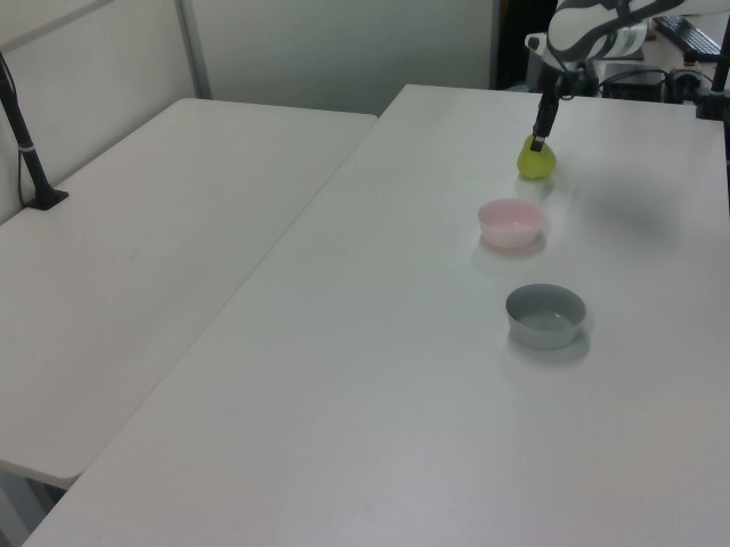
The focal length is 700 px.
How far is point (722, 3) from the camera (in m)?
0.994
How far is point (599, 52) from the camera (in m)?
1.166
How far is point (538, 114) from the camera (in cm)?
136.6
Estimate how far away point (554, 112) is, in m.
1.320
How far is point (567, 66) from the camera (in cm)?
128.8
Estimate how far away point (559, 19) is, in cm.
114.7
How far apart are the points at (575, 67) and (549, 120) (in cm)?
10.4
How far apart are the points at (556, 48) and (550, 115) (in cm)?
17.8
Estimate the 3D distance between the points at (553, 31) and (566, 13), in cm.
3.4
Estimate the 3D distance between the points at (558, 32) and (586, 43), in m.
0.053
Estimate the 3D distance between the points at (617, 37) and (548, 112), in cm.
20.1
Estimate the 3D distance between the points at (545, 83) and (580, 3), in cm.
21.8
